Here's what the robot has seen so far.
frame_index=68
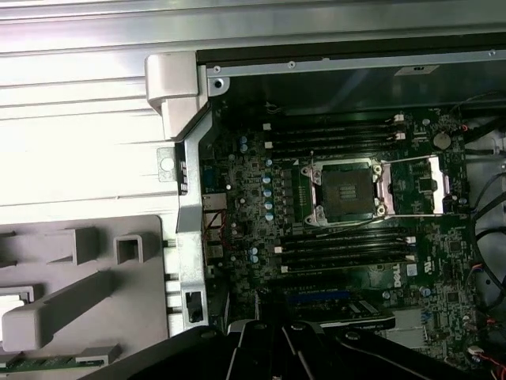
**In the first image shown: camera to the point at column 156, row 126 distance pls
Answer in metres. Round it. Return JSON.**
{"answer_m": 0.37}

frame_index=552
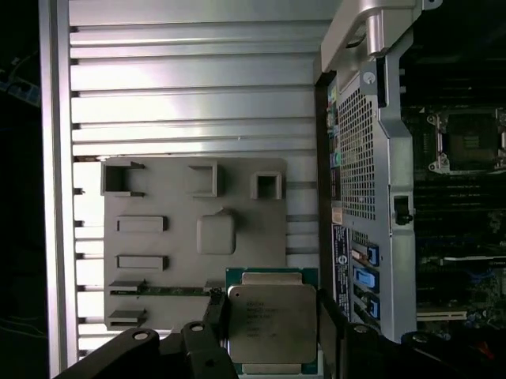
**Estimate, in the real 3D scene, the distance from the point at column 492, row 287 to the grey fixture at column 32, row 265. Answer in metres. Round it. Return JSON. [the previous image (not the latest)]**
{"answer_m": 0.54}

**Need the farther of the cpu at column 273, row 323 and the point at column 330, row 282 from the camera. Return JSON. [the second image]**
{"answer": "point at column 330, row 282"}

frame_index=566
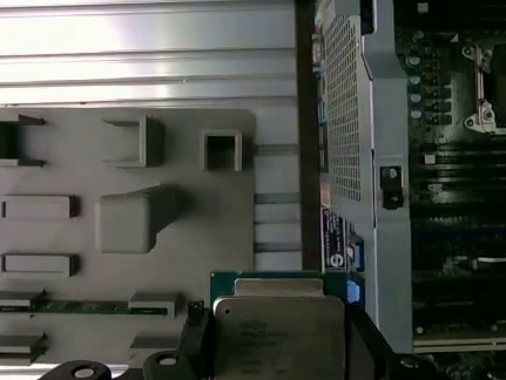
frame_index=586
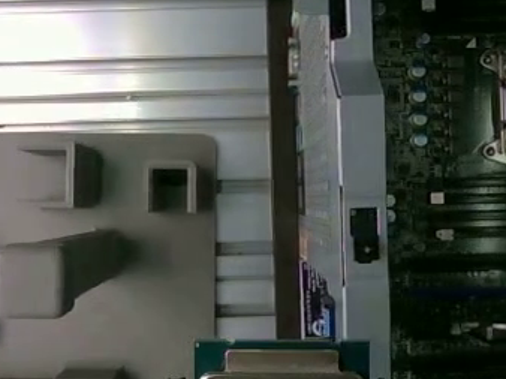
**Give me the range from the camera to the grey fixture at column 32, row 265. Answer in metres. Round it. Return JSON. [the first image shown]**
{"answer_m": 0.36}

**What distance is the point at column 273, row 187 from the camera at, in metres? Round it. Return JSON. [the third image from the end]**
{"answer_m": 0.36}

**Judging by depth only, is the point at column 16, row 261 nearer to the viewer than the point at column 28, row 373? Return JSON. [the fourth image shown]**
{"answer": true}

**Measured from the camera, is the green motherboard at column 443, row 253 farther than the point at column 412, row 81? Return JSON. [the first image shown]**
{"answer": true}

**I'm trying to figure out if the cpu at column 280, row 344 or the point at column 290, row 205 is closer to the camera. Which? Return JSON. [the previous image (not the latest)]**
{"answer": "cpu at column 280, row 344"}

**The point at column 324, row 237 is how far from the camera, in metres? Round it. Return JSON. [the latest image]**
{"answer_m": 0.26}

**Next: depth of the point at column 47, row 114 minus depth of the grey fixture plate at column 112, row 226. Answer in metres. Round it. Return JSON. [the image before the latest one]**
{"answer_m": 0.13}

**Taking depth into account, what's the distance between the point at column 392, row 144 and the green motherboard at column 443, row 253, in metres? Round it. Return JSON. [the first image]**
{"answer_m": 0.14}

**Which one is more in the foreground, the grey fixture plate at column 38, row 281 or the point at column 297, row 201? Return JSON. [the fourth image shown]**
{"answer": "grey fixture plate at column 38, row 281"}

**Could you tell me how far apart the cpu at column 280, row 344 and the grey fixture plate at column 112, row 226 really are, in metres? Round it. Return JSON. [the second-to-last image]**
{"answer_m": 0.12}

